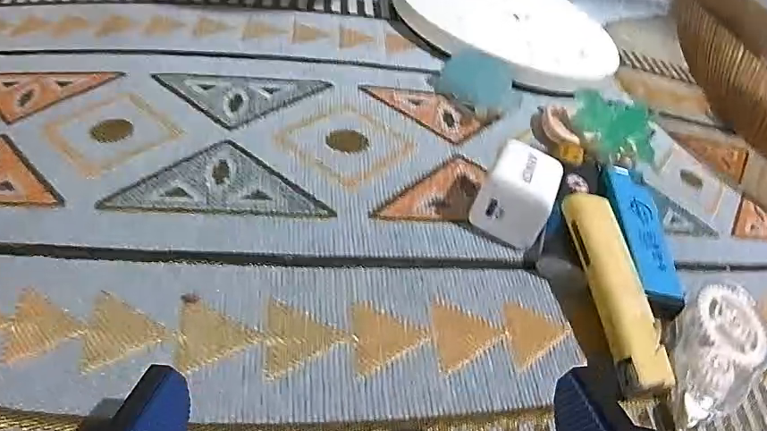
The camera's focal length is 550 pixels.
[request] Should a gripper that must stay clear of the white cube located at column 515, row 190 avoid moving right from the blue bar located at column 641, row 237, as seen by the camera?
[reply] no
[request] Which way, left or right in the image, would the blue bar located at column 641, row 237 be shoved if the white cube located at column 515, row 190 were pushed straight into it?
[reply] right
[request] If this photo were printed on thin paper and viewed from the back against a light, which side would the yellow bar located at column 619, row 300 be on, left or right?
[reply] left
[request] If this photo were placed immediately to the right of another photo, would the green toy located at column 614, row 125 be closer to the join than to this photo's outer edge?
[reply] no
